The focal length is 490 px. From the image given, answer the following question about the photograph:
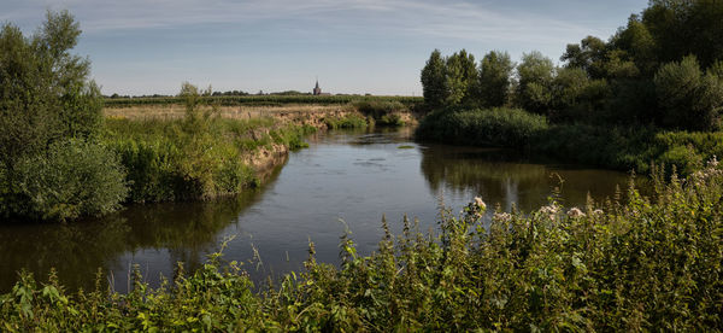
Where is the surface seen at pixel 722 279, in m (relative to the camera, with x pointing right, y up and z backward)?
(3.46, -1.08, -4.68)

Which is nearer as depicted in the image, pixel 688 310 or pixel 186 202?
pixel 688 310

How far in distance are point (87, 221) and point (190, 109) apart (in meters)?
4.75

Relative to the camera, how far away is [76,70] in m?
17.0

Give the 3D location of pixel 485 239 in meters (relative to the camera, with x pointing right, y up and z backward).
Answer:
(1.44, -0.85, -5.68)

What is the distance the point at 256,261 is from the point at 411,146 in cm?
2505

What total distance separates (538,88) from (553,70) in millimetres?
3256

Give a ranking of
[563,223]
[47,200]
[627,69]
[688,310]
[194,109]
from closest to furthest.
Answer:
[688,310], [563,223], [47,200], [194,109], [627,69]

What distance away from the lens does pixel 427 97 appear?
225ft

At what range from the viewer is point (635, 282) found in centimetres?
432

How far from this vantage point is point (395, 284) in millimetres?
4695

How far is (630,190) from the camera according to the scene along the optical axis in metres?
6.38

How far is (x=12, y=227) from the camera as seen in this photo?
13.4 m

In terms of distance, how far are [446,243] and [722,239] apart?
2.97 metres

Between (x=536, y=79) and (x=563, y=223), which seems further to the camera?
(x=536, y=79)

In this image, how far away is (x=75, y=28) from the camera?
17.4 m

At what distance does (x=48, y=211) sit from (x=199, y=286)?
10.4 meters

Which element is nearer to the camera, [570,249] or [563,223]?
[570,249]

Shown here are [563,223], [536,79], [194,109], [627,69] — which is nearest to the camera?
[563,223]

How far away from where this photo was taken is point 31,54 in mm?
15883

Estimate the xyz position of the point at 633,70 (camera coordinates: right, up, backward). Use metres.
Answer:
(17.74, 6.25, -31.84)

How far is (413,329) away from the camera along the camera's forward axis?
3871 mm

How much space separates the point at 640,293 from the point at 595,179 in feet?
58.1
